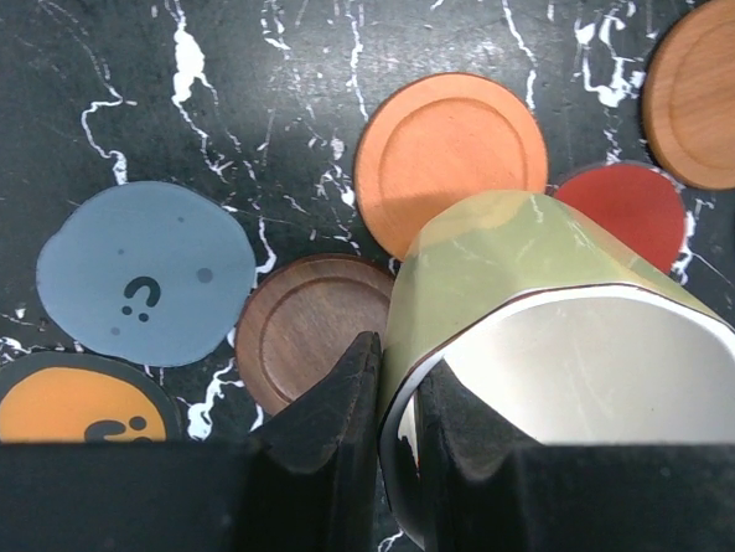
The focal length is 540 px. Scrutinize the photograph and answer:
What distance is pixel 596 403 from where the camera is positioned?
15.0cm

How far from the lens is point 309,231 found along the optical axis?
0.247 meters

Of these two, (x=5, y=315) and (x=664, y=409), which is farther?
(x=5, y=315)

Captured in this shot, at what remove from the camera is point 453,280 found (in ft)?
0.396

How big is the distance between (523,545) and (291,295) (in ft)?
0.720

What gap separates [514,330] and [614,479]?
138mm

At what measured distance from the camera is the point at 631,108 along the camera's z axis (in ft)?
0.818

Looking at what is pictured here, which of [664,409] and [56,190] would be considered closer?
[664,409]

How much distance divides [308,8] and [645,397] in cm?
19.3

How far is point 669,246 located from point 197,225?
0.765ft

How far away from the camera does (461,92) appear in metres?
0.232

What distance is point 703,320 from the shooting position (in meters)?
0.102

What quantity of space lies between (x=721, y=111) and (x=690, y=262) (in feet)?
0.255

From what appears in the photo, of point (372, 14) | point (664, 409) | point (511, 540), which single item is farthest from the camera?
point (372, 14)

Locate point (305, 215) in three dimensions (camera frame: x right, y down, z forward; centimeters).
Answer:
(-2.7, -2.7, 24.6)

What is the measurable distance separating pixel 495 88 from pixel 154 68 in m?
0.143

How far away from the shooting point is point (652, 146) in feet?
0.825

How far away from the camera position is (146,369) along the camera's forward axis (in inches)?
10.08

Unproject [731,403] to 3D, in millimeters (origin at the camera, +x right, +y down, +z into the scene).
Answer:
(80, 28, 111)

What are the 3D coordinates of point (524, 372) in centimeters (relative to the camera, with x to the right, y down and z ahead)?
(4.9, 3.0, 16.4)

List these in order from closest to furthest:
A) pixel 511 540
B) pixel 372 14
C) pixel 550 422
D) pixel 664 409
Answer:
pixel 511 540, pixel 664 409, pixel 550 422, pixel 372 14

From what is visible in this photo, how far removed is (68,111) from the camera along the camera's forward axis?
22.4cm

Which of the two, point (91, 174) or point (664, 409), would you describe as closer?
point (664, 409)
